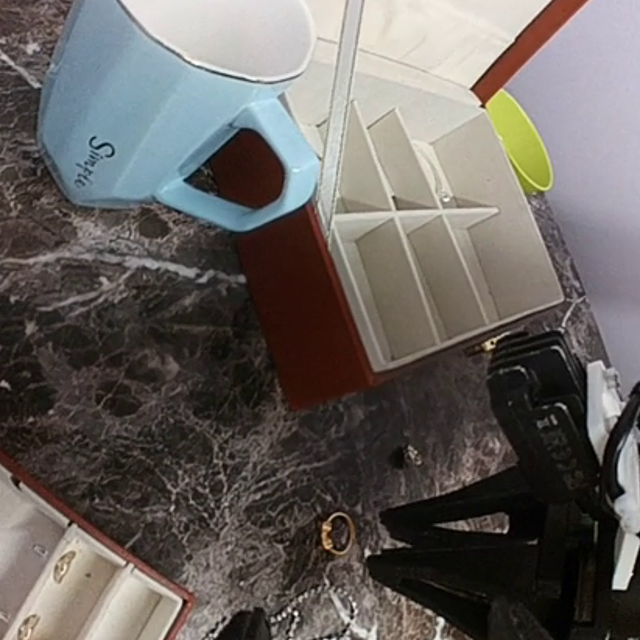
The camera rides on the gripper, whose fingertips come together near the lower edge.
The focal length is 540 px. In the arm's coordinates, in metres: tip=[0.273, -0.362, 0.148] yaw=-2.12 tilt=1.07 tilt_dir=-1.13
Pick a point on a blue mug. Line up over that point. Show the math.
Blue mug: at (172, 63)
Spot straight below the gripper: (150, 592)
Gap right in the picture ≈ -0.054 m (measured parallel to the ground, though from here the point appears right of the landing spot)
Gap up in the picture ≈ 0.138 m
Picture right, in the arm's axes = (cos(yaw), sin(yaw)) = (cos(-2.12), sin(-2.12)) = (-0.522, -0.853)
Picture up, in the arm's axes = (-sin(yaw), cos(yaw)) = (0.853, -0.522)
Move = gap right · picture right + gap up · picture up = -0.054 · (-0.522, -0.853) + 0.138 · (0.853, -0.522) = (0.146, -0.026) m
New position = tip + move = (0.273, -0.362) + (0.146, -0.026) = (0.419, -0.388) m
Length of the move = √(0.146² + (-0.026)²) = 0.148 m
Lined up before moving (within 0.02 m)? 0.148 ≥ 0.02, so no
